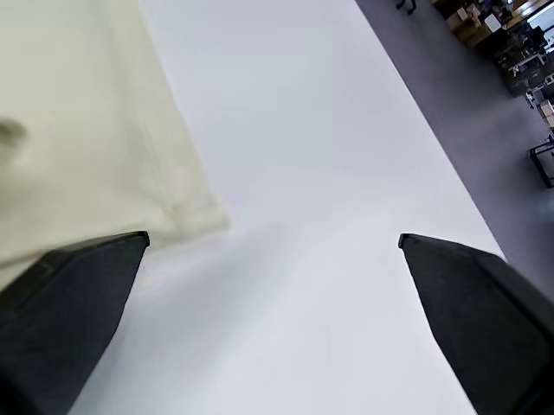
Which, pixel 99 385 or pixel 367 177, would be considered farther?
pixel 367 177

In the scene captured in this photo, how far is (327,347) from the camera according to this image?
136 mm

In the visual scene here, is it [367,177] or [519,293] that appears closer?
[519,293]

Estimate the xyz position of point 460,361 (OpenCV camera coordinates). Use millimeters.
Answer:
(47, 36, 67)

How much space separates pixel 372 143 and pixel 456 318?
0.630 ft

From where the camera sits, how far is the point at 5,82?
0.093 meters

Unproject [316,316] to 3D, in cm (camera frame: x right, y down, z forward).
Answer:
(2.1, 5.0, 13.9)

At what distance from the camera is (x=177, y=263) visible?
0.360ft

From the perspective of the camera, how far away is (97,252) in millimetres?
69

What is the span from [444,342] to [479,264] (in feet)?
0.088

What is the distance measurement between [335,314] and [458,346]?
0.082 metres

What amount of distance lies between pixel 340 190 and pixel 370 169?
49mm

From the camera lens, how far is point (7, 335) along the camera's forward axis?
0.143ft

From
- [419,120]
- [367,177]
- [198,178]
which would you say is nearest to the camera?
[198,178]

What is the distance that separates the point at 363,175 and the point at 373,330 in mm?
116

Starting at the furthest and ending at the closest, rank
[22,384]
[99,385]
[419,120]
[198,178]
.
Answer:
[419,120] → [198,178] → [99,385] → [22,384]

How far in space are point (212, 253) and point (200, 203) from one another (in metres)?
0.024

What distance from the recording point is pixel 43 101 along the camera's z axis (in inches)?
3.89

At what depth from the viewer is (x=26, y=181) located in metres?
0.088

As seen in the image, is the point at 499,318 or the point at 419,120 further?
the point at 419,120

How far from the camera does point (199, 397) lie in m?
0.100

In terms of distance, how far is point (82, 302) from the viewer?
64 mm

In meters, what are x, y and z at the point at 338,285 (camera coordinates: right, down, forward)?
(0.036, 0.038, 0.155)
